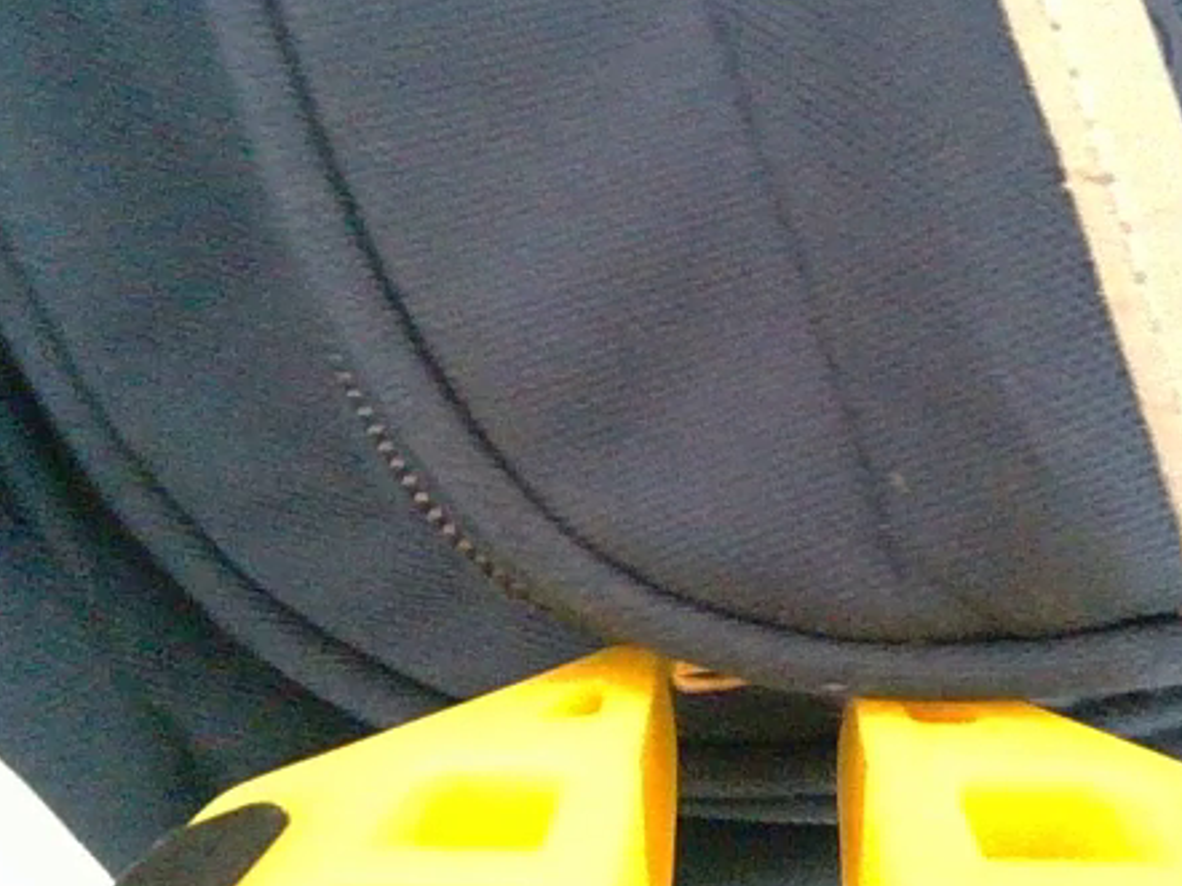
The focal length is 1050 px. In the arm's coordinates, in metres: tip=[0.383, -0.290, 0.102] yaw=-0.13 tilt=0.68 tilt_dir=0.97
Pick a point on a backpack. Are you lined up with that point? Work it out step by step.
Backpack: pixel (699, 145)
Where the gripper would land if lowered straight down: (756, 769)
Error right in the picture ≈ -0.012 m
Error up in the picture ≈ 0.050 m
Picture right, in the arm's axes = (cos(yaw), sin(yaw)) = (cos(-0.13), sin(-0.13)) = (0.992, -0.130)
Picture up, in the arm's axes = (-sin(yaw), cos(yaw)) = (0.130, 0.992)
Move = error right × picture right + error up × picture up = -0.012 × (0.992, -0.130) + 0.050 × (0.130, 0.992) = (-0.005, 0.051) m
Target = tip + move = (0.383, -0.290) + (-0.005, 0.051) = (0.378, -0.239) m
Length of the move = √((-0.005)² + 0.051²) = 0.051 m
Lined up (within 0.02 m)? 0.051 ≥ 0.02, so no
